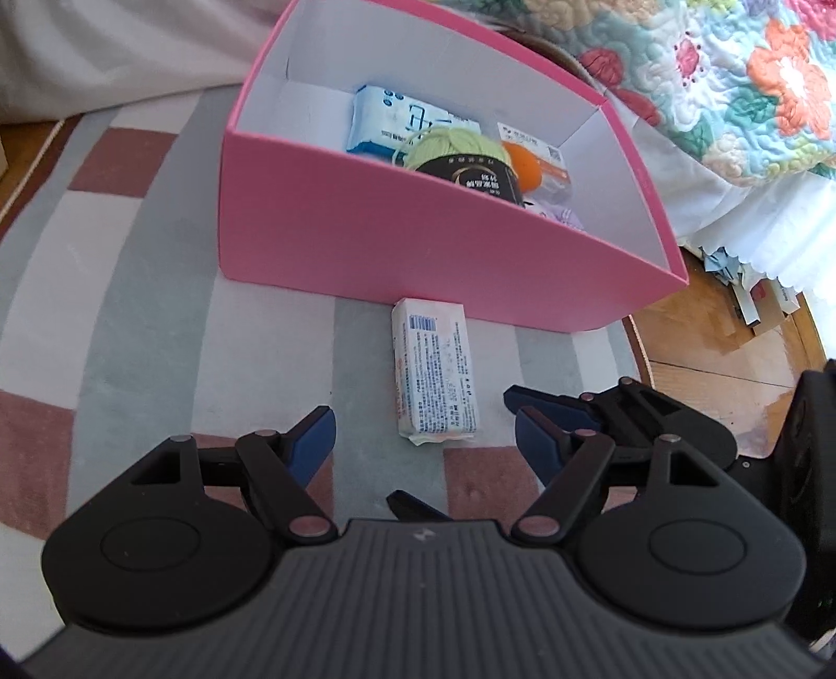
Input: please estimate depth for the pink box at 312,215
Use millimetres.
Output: It's 154 mm away.
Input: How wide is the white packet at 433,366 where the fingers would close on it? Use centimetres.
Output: Close to 4.5 cm.
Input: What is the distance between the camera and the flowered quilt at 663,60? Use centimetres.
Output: The depth is 23.8 cm.
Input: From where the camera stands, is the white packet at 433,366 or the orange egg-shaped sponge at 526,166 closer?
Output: That's the white packet.
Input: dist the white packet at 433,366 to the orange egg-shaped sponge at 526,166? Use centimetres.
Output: Estimated: 17.8 cm.
